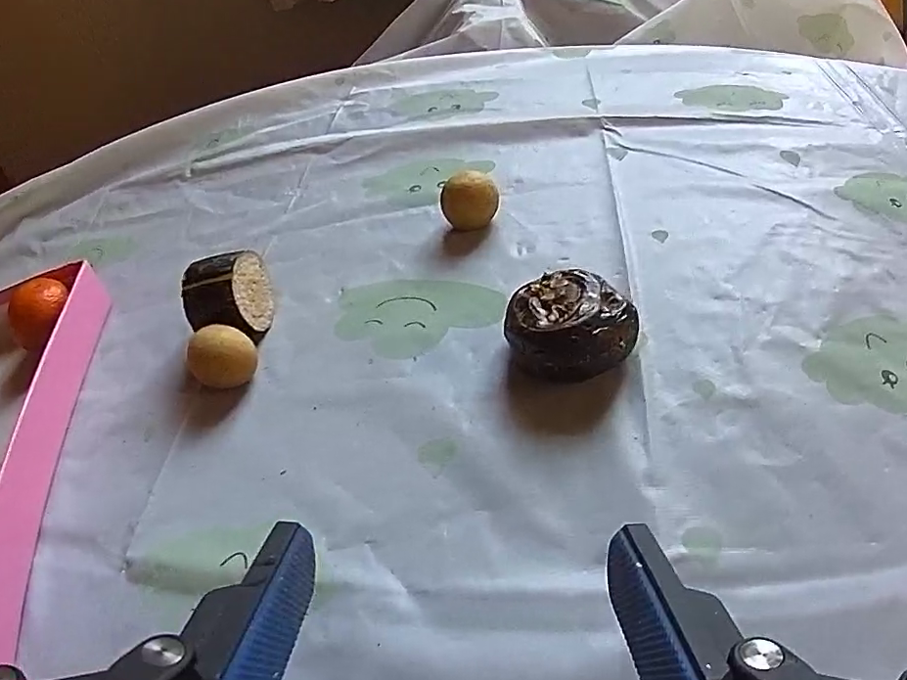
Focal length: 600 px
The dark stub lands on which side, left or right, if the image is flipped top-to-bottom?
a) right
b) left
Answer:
b
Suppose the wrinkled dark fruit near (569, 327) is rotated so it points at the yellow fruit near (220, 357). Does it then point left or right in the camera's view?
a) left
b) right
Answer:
a
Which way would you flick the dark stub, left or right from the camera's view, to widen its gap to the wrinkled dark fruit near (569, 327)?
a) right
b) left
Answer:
b
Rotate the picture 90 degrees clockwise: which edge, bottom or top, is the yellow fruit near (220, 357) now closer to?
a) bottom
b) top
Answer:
b
